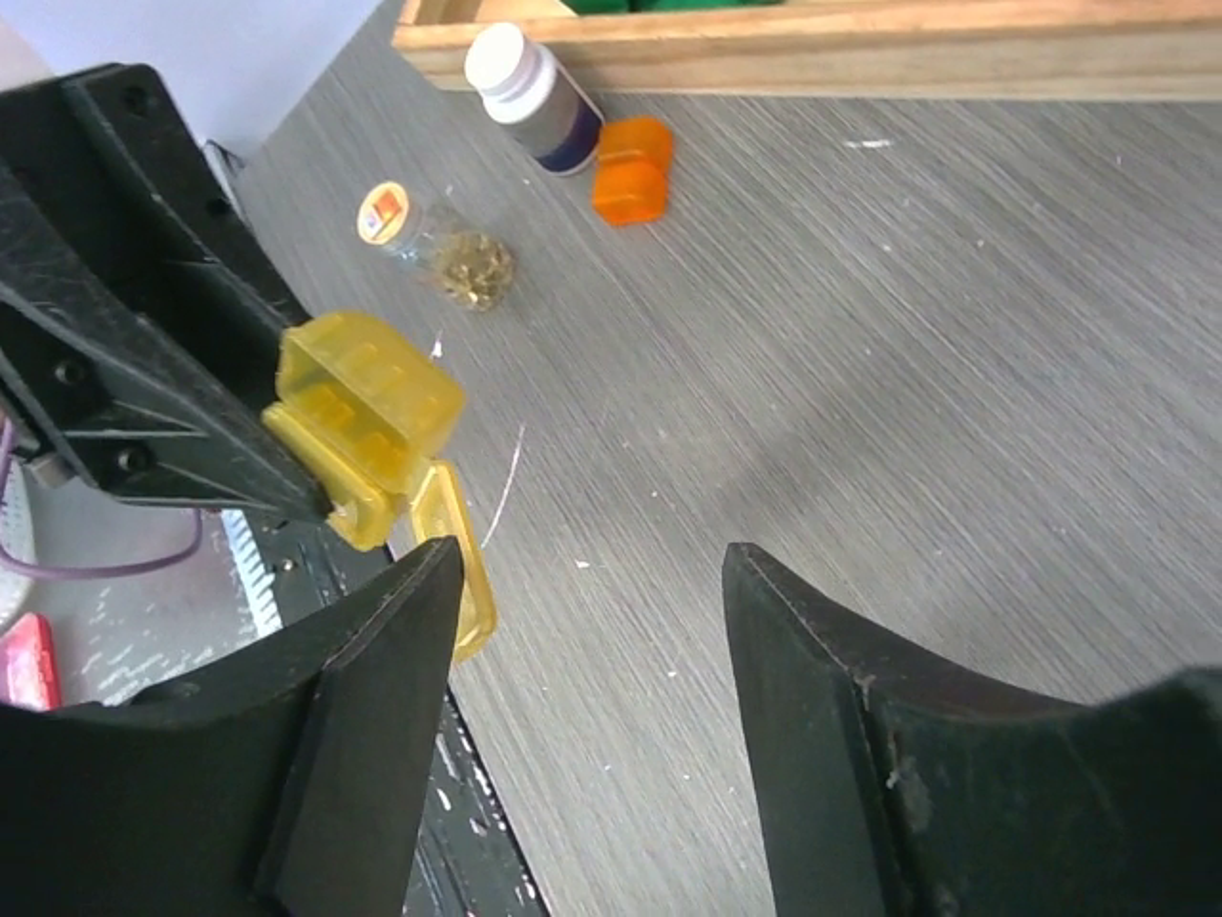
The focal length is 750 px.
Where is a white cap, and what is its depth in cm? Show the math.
Position in the image: (503, 58)
Opposite edges: (474, 88), (525, 37)
Size in pixels = √((525 - 474)² + (88 - 37)²) = 72 px
Actual size ≈ 3.9 cm
Distance from the camera = focal length × actual size / size in pixels = 750 × 3.9 / 72 = 40.6 cm
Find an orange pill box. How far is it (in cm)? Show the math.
Position in the image: (634, 153)
Opposite edges: (628, 224), (638, 119)
Size in pixels = √((638 - 628)² + (224 - 119)²) = 105 px
Actual size ≈ 6.0 cm
Distance from the camera = focal length × actual size / size in pixels = 750 × 6.0 / 105 = 42.9 cm
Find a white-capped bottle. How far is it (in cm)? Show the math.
Position in the image: (527, 94)
Opposite edges: (476, 40), (593, 157)
Size in pixels = √((593 - 476)² + (157 - 40)²) = 165 px
Actual size ≈ 9.4 cm
Distance from the camera = focal length × actual size / size in pixels = 750 × 9.4 / 165 = 42.7 cm
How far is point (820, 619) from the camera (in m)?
0.099
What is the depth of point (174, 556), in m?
0.598
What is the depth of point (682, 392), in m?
0.413
